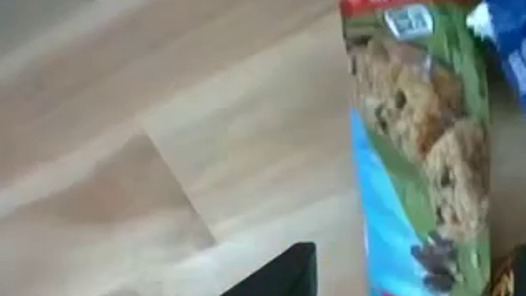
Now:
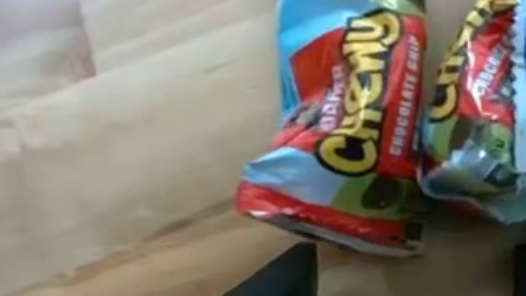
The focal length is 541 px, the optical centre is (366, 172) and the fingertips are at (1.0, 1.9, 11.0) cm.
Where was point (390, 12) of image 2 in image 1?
out of view
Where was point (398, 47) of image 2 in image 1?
out of view
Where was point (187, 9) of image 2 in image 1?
[278, 190]
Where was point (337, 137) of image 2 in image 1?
out of view
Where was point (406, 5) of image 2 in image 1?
out of view
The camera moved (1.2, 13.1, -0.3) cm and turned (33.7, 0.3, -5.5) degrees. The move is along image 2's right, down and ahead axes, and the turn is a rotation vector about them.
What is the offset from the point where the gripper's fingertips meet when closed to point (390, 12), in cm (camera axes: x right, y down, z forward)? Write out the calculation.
In image 1: out of view, so can't triangulate
Estimated depth: about 9.9 cm
Right of the camera = (x - centre x) * depth / focal length = (390 - 366) * 9.9 / 541 = 0.4 cm
Down from the camera = (y - centre y) * depth / focal length = (12 - 172) * 9.9 / 541 = -2.9 cm
Offset = (right, down, depth) - fingertips = (0.4, -2.9, 9.9) - (1.0, 1.9, 11.0) = (-0.6, -4.8, -1.1) cm
Between the fingers? no
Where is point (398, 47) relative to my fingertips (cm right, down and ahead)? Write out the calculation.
In image 1: out of view, so can't triangulate
Estimated depth: about 9.7 cm
Right of the camera = (x - centre x) * depth / focal length = (398 - 366) * 9.7 / 541 = 0.6 cm
Down from the camera = (y - centre y) * depth / focal length = (47 - 172) * 9.7 / 541 = -2.2 cm
Offset = (right, down, depth) - fingertips = (0.6, -2.2, 9.7) - (1.0, 1.9, 11.0) = (-0.4, -4.1, -1.3) cm
Between the fingers? no
